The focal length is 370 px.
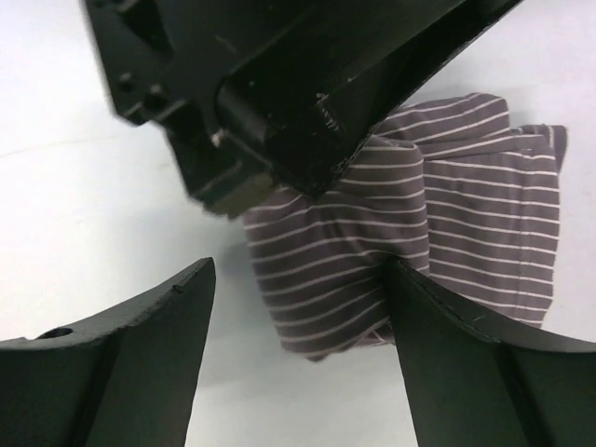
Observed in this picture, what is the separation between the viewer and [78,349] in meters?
0.061

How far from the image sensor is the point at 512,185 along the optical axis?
167mm

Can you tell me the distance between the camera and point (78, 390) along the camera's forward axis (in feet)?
0.198

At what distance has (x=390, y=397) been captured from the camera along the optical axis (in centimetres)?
19.1

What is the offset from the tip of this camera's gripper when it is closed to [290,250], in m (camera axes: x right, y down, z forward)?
(-0.003, -0.006, 0.003)

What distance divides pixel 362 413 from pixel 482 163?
0.455ft

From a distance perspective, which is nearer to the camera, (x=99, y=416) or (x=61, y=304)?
(x=99, y=416)

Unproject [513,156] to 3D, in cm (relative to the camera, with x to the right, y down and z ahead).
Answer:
(10.0, -3.1, 16.8)

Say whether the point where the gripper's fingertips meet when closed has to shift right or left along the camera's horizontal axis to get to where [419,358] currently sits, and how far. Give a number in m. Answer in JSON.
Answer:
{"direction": "right", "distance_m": 0.037}

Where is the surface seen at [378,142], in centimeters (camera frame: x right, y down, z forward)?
(3.4, -3.5, 15.6)

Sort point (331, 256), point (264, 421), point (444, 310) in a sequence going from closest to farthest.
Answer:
point (444, 310) → point (331, 256) → point (264, 421)

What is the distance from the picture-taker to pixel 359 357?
0.186 metres

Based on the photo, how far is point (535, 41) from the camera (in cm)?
19.4

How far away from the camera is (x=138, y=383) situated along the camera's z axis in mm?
81

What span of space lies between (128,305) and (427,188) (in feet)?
0.430

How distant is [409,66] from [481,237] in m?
0.106

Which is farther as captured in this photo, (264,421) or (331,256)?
(264,421)

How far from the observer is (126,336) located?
0.076m

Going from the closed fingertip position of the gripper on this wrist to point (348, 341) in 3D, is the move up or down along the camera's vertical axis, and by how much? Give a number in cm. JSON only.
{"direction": "down", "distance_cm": 3.3}

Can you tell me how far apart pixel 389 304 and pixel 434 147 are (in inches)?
2.97

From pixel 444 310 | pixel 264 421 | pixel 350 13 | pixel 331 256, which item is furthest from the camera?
pixel 264 421

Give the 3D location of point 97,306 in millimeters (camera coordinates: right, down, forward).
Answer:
(-91, 37, 163)

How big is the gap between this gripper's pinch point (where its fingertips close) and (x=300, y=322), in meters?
0.024

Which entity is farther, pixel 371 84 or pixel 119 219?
pixel 119 219

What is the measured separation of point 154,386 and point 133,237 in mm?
91

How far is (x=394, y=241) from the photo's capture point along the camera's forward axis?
0.158m
